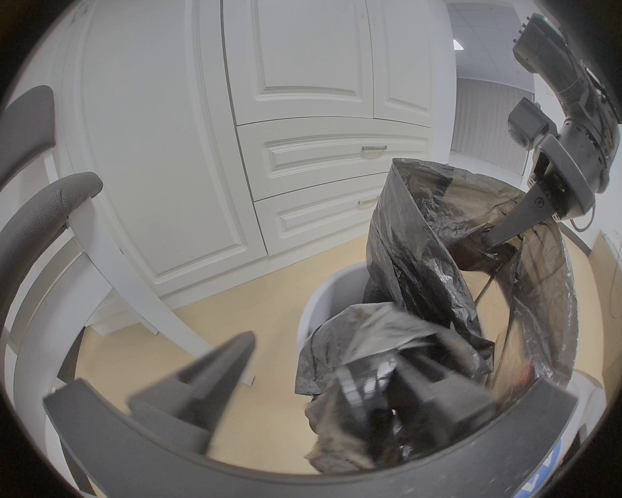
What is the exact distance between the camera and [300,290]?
507mm

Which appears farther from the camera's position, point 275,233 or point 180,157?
point 275,233

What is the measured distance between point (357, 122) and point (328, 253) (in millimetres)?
446

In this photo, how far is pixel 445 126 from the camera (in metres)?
1.277

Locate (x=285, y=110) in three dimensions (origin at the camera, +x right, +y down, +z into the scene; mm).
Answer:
(-57, -315, 312)

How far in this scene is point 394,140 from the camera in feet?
1.585

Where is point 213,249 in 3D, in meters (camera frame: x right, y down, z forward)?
(-0.262, -0.001, 0.417)

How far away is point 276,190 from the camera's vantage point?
1.358ft

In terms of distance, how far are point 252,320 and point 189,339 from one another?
0.288m

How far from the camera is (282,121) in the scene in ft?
1.062

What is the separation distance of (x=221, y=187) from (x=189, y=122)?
0.161 m

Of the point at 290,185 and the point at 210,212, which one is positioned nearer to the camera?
the point at 210,212

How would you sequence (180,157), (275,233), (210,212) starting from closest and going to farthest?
(180,157)
(210,212)
(275,233)

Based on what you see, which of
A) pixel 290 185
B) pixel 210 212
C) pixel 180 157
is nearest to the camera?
pixel 180 157

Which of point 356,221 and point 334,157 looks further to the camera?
point 356,221

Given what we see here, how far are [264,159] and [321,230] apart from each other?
291mm

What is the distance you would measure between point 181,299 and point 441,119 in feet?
8.165

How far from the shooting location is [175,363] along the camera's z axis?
322 mm

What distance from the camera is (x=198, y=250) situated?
396 millimetres

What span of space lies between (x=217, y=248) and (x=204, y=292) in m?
0.179

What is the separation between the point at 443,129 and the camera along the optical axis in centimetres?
128.2

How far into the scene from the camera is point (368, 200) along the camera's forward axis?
57.6 centimetres

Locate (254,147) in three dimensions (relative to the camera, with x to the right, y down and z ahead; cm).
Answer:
(-12.5, -23.0, 33.1)
